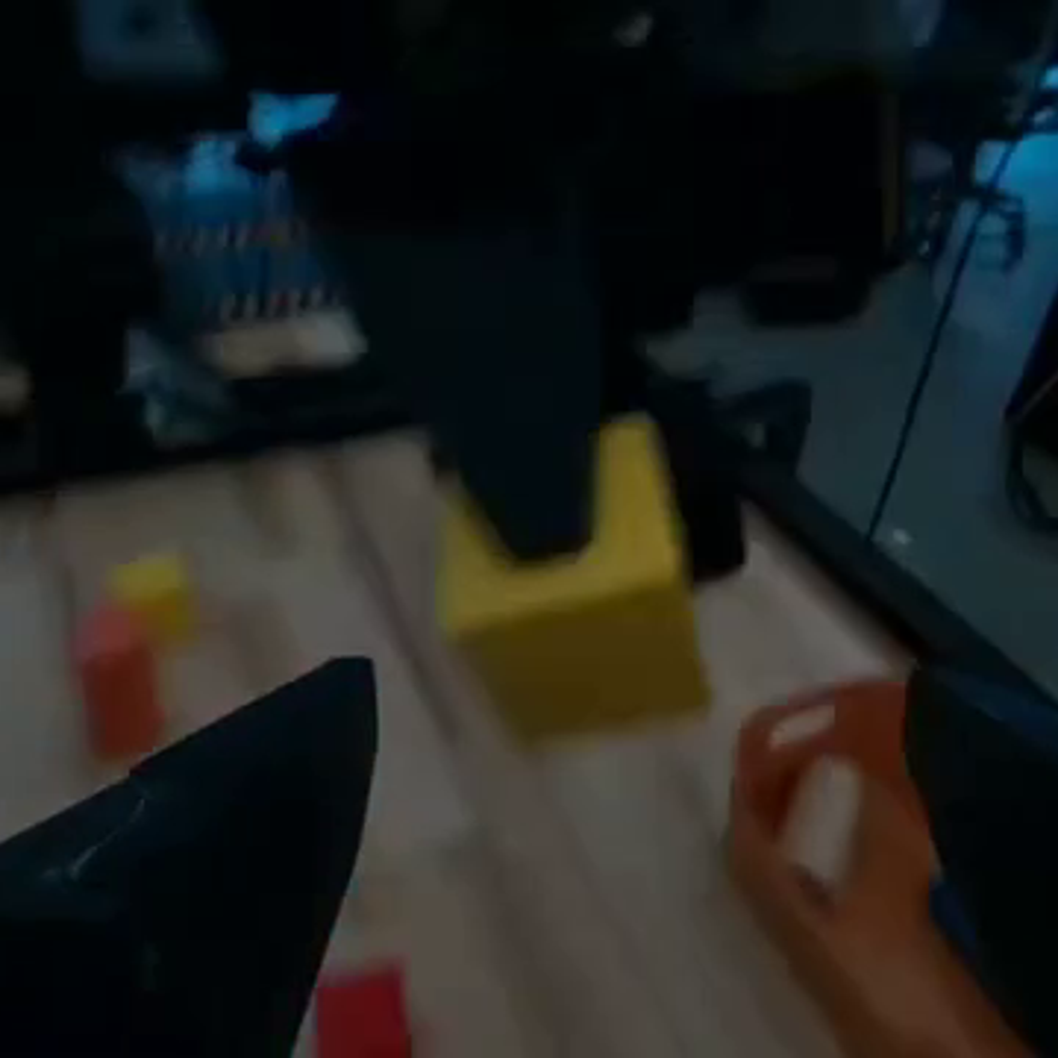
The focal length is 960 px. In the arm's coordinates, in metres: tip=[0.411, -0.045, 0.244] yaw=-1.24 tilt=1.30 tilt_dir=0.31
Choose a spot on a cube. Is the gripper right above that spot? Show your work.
Cube: pixel (568, 601)
Where the gripper would land: below the picture
Offset right in the picture ≈ -0.011 m
Offset up in the picture ≈ 0.012 m
Picture right, in the arm's axes = (cos(yaw), sin(yaw)) = (cos(-1.24), sin(-1.24)) = (0.325, -0.946)
Picture up, in the arm's axes = (-sin(yaw), cos(yaw)) = (0.946, 0.325)
Move = offset right · picture right + offset up · picture up = -0.011 · (0.325, -0.946) + 0.012 · (0.946, 0.325) = (0.008, 0.014) m
Target = tip + move = (0.411, -0.045) + (0.008, 0.014) = (0.419, -0.031) m
Distance to move = √(0.008² + 0.014²) = 0.016 m
Lined up (within 0.02 m)? 0.016 < 0.02, so yes
